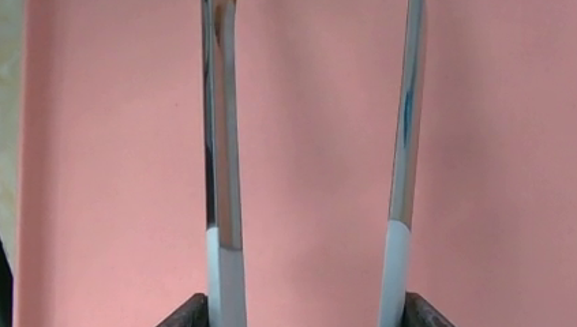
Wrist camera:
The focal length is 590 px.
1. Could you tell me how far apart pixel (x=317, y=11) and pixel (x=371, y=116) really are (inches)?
~1.6 inches.
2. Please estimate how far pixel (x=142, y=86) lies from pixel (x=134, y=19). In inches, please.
~1.0 inches.
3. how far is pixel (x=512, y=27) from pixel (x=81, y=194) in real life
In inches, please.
~6.4 inches.
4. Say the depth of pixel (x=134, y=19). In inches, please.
~8.8 inches.
